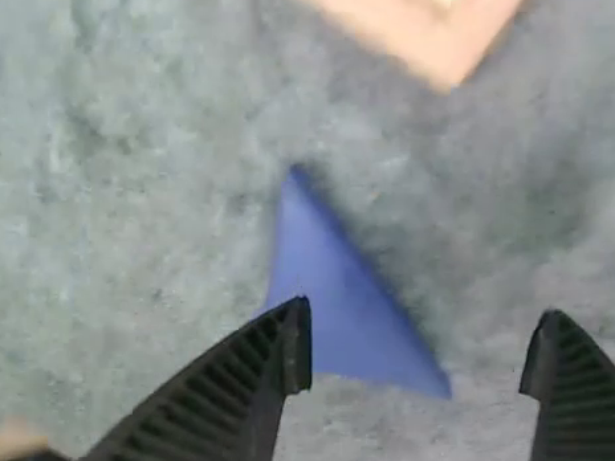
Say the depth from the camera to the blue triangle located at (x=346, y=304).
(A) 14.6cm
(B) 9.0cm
(A) 14.6cm
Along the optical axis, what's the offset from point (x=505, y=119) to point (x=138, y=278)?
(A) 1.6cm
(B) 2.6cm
(B) 2.6cm
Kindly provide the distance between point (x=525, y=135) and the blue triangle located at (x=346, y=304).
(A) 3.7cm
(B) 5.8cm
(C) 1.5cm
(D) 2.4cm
(B) 5.8cm
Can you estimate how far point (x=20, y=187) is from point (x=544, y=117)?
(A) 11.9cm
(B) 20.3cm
(A) 11.9cm
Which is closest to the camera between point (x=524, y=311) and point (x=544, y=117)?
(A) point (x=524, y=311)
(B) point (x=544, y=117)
(B) point (x=544, y=117)
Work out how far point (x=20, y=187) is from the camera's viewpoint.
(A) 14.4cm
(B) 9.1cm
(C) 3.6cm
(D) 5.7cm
(A) 14.4cm
